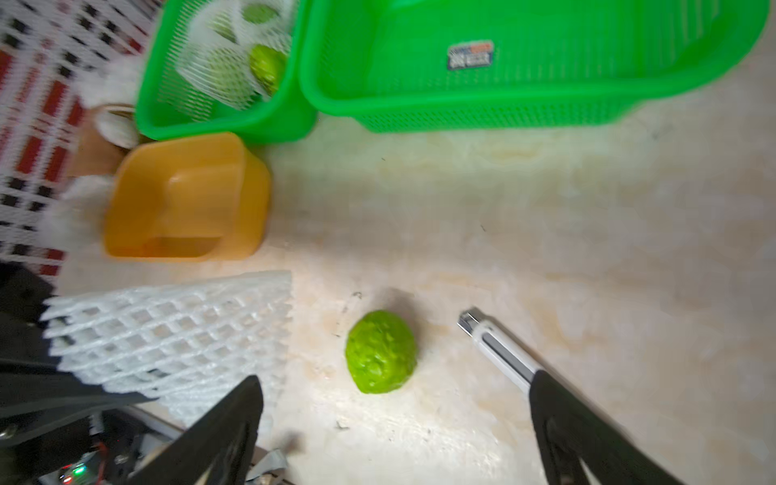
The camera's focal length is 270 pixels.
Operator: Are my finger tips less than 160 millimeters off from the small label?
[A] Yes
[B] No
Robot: [B] No
